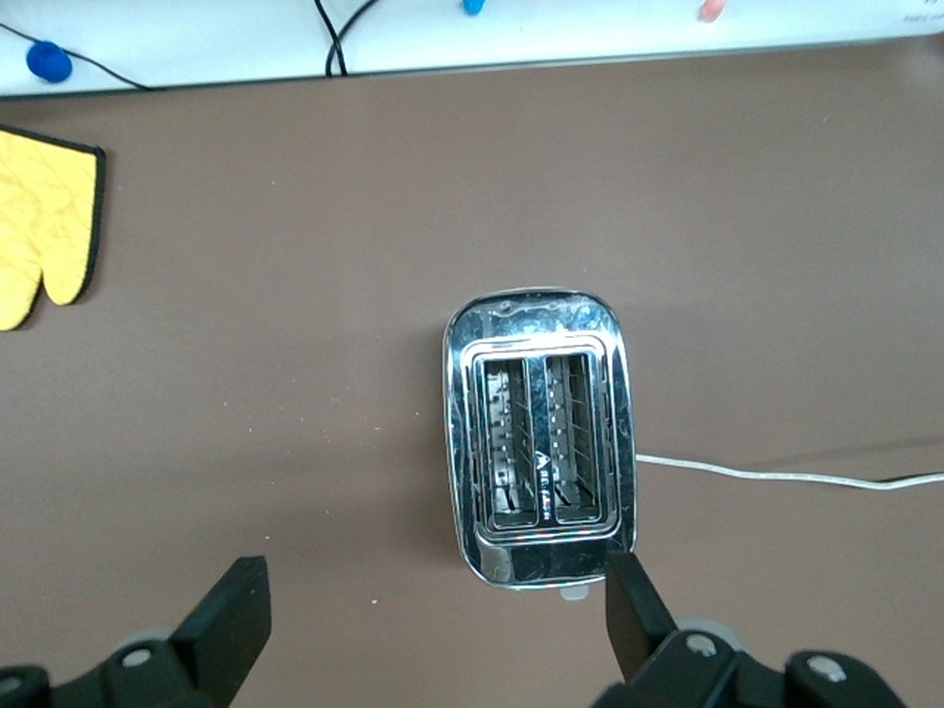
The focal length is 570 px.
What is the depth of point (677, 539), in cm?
64.9
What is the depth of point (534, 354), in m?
0.47
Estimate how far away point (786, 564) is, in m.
0.65
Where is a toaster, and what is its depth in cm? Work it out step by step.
Position in the image: (542, 435)
Edge pixels: (528, 291), (551, 585)
Apparent size = sqrt((551 - 528)^2 + (585 - 291)^2) = 295 px
Real size ≈ 24.3 cm
Depth = focal length * real size / apparent size = 570 * 24.3 / 295 = 47.0 cm
